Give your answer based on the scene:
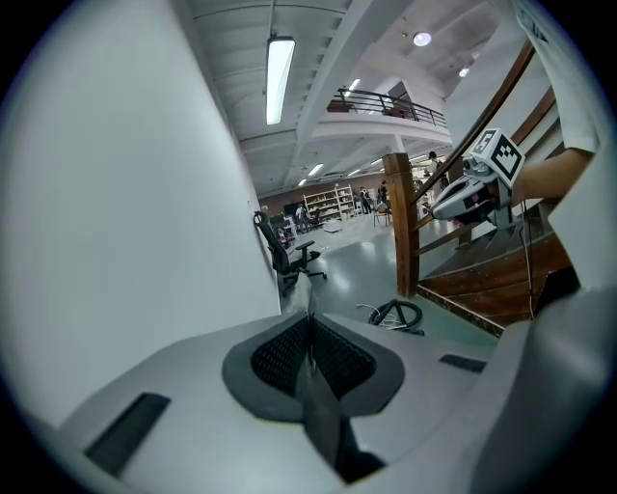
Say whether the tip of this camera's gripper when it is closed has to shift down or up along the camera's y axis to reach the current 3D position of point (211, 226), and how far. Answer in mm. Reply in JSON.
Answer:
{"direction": "up", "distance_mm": 121}

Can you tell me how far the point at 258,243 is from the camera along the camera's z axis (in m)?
1.57

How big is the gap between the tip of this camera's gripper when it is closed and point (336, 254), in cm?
284.2

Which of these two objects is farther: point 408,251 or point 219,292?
point 408,251

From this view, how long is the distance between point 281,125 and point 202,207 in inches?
101.34

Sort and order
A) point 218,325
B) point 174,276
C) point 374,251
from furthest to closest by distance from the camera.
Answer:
point 374,251
point 218,325
point 174,276

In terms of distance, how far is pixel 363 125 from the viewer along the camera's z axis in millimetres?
2579

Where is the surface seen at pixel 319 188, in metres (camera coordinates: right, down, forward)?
(0.423, -1.949, 4.925)

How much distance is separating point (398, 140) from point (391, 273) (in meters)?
3.40

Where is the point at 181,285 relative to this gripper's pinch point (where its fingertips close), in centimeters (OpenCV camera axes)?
(-28.4, 3.8, 14.4)

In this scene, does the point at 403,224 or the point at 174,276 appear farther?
the point at 403,224

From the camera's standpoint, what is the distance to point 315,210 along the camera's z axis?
4925 mm

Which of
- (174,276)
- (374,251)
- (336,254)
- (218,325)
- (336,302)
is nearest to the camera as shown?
(174,276)

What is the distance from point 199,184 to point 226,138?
3.632 feet

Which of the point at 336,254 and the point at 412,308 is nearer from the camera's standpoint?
the point at 412,308

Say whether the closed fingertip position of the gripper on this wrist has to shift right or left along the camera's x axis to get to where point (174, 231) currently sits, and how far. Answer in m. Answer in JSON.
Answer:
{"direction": "left", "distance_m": 0.328}

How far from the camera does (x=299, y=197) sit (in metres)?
4.87

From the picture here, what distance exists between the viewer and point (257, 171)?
3.76 m

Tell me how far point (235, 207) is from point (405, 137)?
14.808ft

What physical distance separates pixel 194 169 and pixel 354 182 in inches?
209.35

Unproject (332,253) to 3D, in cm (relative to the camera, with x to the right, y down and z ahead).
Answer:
(51.5, 20.1, 301.6)

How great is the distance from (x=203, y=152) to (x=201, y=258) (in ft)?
1.77

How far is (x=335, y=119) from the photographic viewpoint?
237.3 cm

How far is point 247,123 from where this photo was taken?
5.794 ft

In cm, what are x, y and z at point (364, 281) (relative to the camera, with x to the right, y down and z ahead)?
(72.4, 47.6, 173.4)

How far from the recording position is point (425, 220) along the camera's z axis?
87.8cm

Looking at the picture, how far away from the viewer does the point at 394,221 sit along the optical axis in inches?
43.60
